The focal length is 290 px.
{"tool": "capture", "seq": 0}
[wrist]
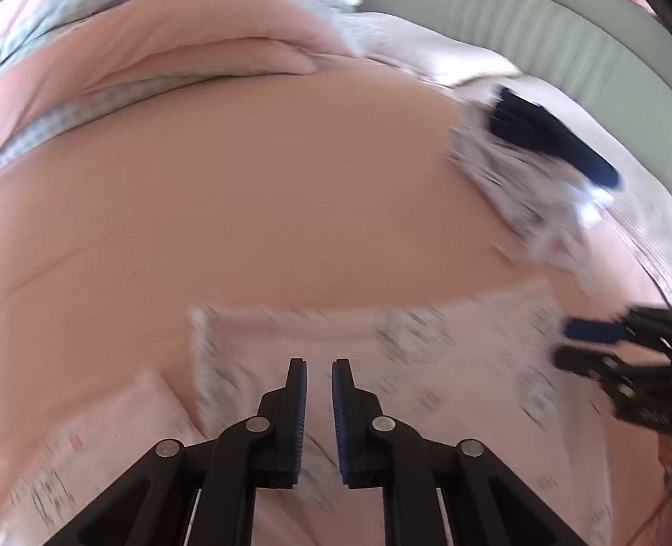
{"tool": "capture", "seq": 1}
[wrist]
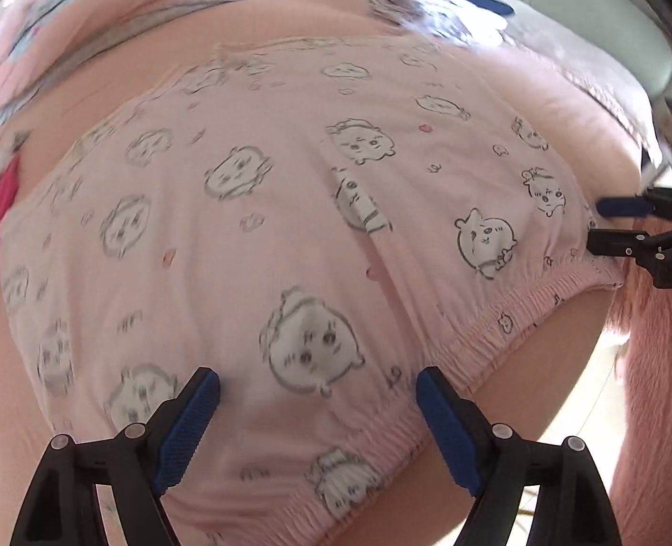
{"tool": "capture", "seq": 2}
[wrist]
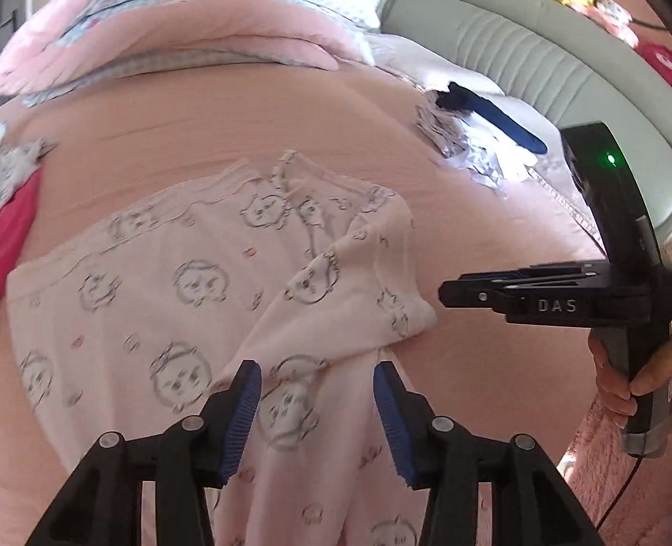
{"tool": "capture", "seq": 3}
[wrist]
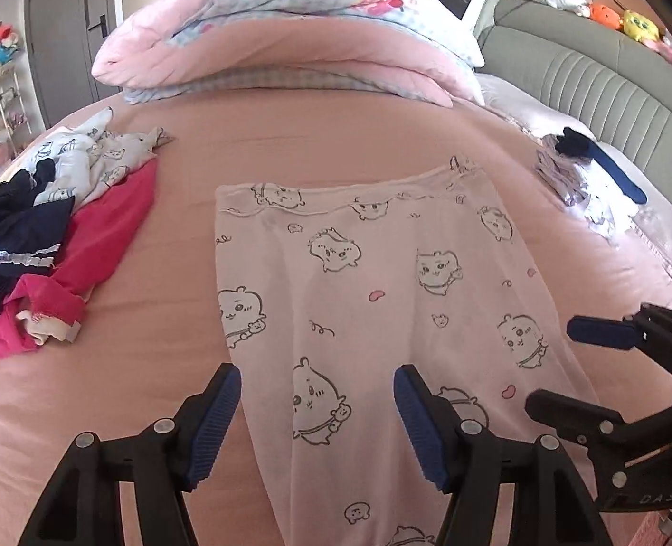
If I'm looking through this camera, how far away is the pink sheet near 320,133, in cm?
37.0
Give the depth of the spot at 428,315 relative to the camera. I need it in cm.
17.2
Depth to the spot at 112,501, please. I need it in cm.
4.1
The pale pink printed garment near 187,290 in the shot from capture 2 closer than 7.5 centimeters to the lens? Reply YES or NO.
NO
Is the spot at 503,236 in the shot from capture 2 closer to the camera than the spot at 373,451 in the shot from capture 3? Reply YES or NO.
NO
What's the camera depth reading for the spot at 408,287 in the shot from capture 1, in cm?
13.5
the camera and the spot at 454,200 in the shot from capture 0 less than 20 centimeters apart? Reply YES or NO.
NO
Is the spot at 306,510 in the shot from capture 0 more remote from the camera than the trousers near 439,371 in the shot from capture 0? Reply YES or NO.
NO
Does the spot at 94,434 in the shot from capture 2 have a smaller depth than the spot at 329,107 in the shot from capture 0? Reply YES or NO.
YES
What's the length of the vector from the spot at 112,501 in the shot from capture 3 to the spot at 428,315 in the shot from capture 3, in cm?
17.7
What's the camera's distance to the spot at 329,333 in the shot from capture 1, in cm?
12.5
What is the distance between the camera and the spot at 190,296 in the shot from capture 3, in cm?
17.2
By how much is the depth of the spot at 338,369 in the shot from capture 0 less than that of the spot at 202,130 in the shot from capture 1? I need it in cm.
9.0
